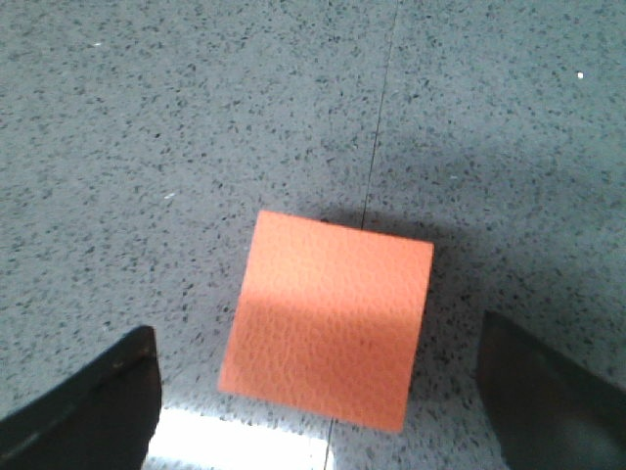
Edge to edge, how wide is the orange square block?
5.9 cm.
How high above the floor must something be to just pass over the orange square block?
6.2 cm.
